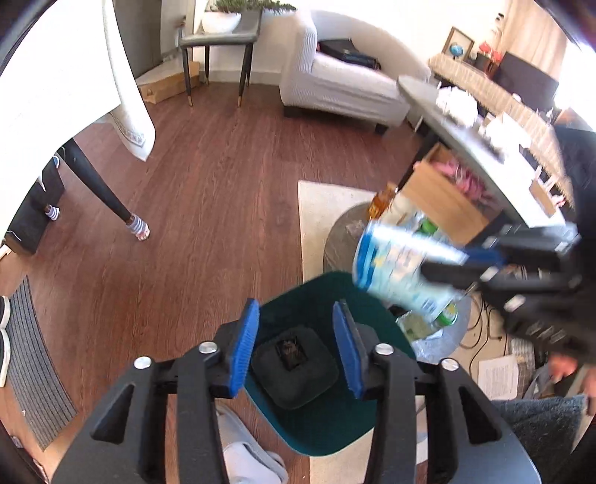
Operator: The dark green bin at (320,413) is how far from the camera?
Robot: 349 mm
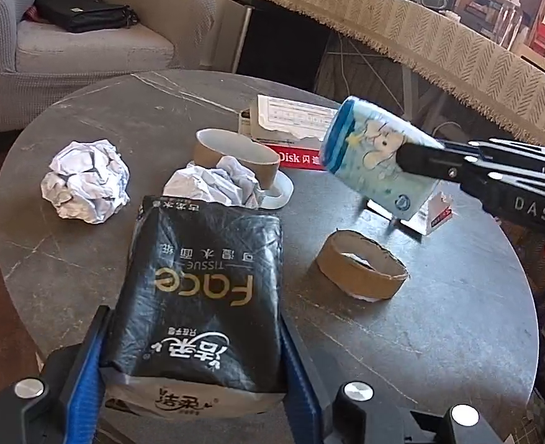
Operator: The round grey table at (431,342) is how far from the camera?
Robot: 221 mm
